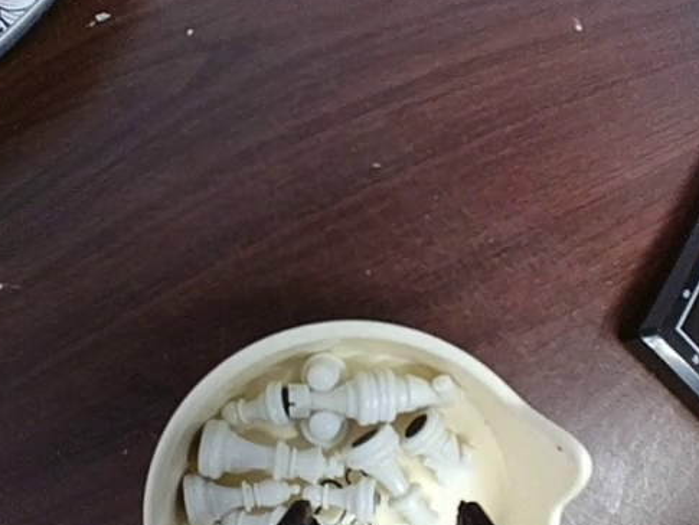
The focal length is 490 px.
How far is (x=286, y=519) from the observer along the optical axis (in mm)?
82

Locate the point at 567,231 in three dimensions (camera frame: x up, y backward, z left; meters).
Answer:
(0.013, -0.191, -0.092)

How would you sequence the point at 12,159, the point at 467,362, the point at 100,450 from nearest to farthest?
1. the point at 467,362
2. the point at 100,450
3. the point at 12,159

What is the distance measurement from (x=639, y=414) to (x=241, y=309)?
0.169 metres

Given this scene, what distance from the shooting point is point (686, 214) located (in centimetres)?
19.7

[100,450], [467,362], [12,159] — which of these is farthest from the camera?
[12,159]

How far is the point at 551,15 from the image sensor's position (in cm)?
22.2

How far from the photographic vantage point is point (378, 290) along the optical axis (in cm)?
18.1

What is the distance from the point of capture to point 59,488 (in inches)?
6.13

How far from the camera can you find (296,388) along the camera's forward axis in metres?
0.147

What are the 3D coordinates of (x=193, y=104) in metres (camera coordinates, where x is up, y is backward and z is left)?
(0.069, -0.198, 0.069)

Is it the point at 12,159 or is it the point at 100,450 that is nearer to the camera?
the point at 100,450

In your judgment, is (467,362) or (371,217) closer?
(467,362)

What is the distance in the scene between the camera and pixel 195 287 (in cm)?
17.9

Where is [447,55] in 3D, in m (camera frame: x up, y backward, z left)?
(0.097, -0.210, -0.045)

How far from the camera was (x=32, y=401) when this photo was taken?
164mm

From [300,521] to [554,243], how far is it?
0.154 m

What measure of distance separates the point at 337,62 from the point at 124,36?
4.32 inches

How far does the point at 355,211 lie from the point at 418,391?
0.075m

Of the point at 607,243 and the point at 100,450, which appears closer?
the point at 100,450

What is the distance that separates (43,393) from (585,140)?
0.854ft

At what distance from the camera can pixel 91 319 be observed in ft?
0.569

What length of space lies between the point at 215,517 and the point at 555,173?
190mm
